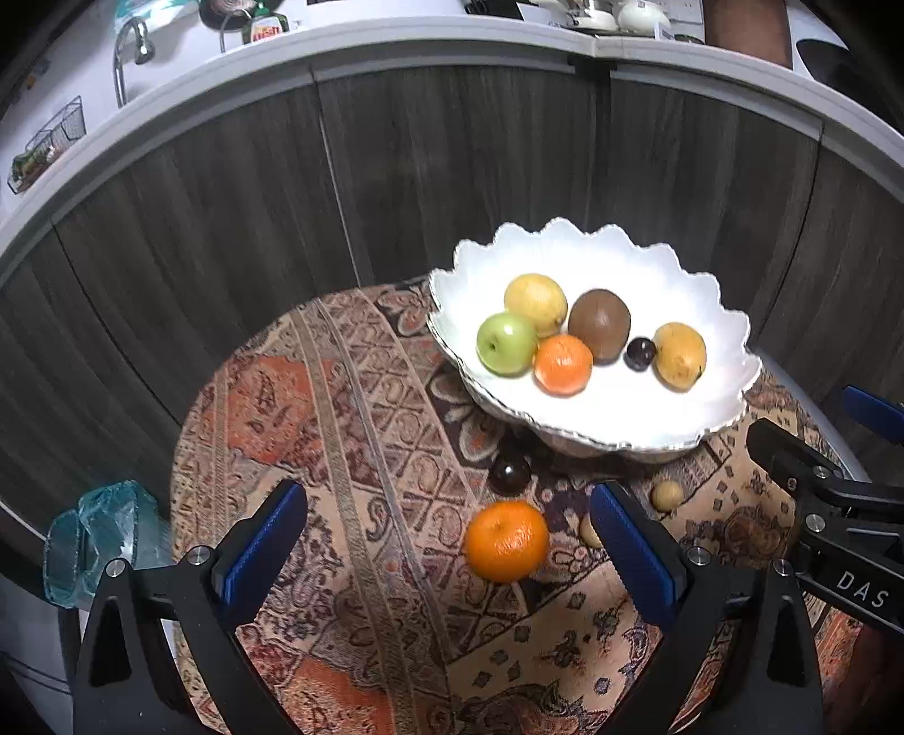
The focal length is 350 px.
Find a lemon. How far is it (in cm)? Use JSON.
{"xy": [535, 297], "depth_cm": 27.3}
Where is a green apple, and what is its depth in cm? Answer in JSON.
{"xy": [507, 338], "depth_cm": 25.3}
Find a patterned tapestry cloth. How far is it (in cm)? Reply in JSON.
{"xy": [374, 631], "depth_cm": 16.0}
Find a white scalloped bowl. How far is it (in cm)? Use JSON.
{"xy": [626, 411], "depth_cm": 24.6}
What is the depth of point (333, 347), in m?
0.330
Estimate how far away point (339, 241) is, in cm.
43.3
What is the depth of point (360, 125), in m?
0.333
